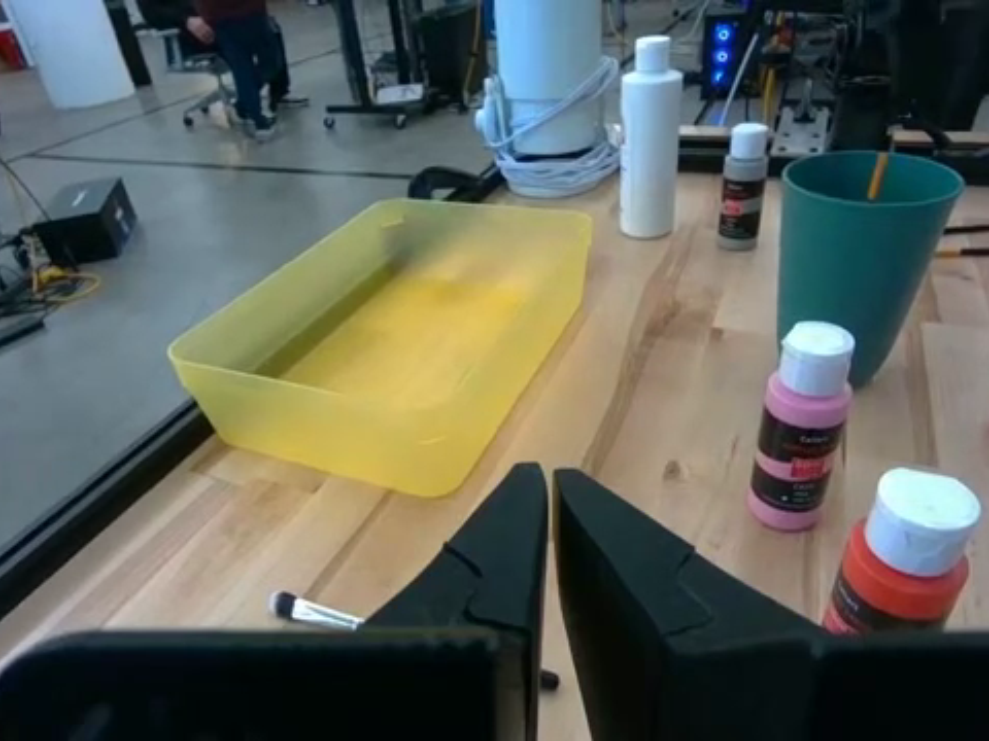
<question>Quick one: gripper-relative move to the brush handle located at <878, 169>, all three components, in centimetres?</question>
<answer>right: 20.9 centimeters, up: 3.8 centimeters, forward: 29.4 centimeters</answer>
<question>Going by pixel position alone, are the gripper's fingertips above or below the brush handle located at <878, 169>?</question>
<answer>below</answer>
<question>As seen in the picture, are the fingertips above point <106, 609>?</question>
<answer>yes</answer>
